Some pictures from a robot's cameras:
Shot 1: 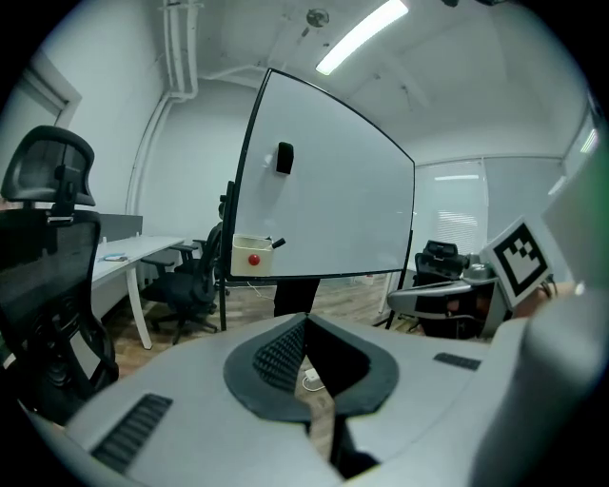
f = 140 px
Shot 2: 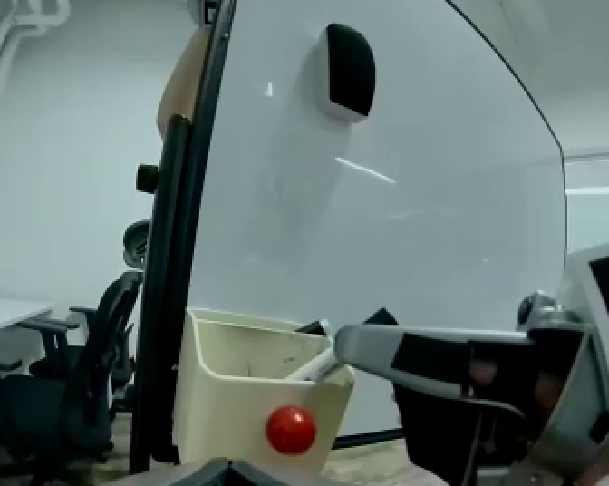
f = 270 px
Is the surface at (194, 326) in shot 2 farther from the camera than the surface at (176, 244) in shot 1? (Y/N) N
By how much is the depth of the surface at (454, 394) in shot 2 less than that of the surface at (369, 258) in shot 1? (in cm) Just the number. 64.5
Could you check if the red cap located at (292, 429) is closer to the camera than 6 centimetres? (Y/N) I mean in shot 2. N
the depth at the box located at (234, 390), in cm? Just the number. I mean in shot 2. 13.6
